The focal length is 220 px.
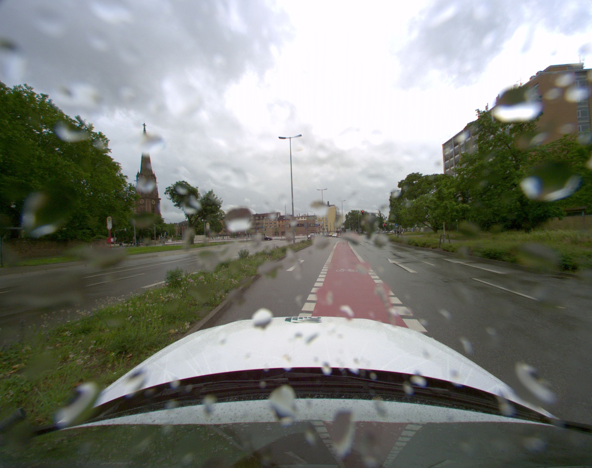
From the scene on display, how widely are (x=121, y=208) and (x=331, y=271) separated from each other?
1902 inches

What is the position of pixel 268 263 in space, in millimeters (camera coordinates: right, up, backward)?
(-1501, -1426, -10475)

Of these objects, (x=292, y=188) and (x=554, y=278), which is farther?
(x=292, y=188)

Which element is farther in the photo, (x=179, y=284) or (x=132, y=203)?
(x=132, y=203)

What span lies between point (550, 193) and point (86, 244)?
61685mm

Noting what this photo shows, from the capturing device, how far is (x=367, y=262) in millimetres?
11435

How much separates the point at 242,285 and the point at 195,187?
121 ft

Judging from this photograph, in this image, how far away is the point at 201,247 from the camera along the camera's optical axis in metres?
31.8

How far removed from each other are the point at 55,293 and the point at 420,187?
7751cm

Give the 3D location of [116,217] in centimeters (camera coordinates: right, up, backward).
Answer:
(-3144, 259, -3790)

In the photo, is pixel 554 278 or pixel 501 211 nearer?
pixel 554 278

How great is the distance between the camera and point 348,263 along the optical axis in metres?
11.2

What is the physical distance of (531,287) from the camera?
5918 mm

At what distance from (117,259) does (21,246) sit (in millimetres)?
17629

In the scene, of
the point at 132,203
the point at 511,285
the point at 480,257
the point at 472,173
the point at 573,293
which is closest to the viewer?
the point at 573,293

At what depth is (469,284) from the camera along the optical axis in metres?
6.50

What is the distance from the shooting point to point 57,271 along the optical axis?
13.6 metres

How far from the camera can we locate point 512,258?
31.7 ft

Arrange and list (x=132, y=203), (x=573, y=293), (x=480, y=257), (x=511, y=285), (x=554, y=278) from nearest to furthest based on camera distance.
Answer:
(x=573, y=293)
(x=511, y=285)
(x=554, y=278)
(x=480, y=257)
(x=132, y=203)

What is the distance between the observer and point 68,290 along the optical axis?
296 inches

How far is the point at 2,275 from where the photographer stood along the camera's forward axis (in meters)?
11.4

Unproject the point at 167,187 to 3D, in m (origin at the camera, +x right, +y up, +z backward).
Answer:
(-21.79, 7.23, -36.29)

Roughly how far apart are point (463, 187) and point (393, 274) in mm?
23969
